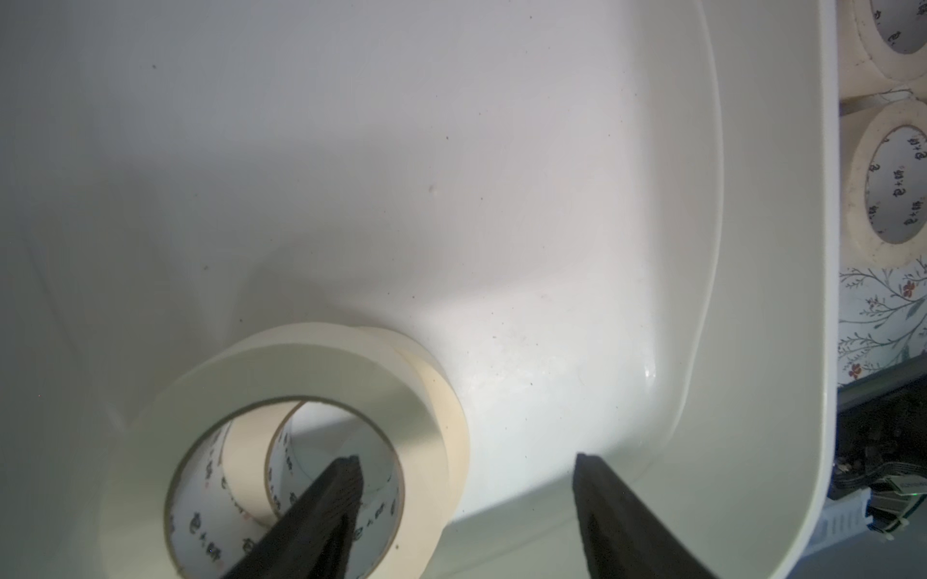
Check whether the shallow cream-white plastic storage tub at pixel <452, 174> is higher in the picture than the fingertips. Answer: yes
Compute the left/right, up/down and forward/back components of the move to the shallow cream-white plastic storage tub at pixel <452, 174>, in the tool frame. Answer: left 0.6cm, up 5.8cm and forward 13.6cm
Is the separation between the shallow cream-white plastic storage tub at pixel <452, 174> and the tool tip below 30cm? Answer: yes
